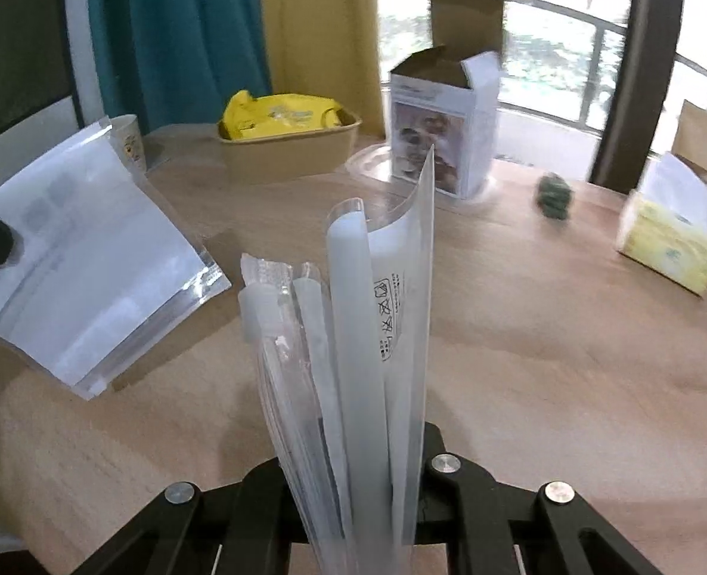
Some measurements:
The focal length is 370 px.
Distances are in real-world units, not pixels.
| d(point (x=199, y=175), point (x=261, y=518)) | 43.8cm |
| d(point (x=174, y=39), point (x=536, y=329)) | 63.3cm |
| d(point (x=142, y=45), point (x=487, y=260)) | 65.4cm |
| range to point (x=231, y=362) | 21.6cm |
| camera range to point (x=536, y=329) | 23.6cm |
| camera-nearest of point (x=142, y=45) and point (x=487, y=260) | point (x=487, y=260) |
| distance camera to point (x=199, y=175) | 41.5cm |
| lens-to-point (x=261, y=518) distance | 5.9cm |
